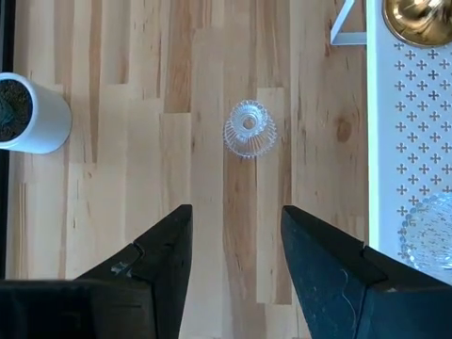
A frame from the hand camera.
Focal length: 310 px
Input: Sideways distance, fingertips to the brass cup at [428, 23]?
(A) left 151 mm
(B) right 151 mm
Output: B
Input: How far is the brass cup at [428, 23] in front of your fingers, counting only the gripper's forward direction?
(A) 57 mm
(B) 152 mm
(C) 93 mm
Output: B
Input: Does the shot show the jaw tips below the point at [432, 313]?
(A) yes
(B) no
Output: B
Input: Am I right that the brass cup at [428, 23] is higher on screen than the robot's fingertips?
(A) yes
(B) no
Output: A
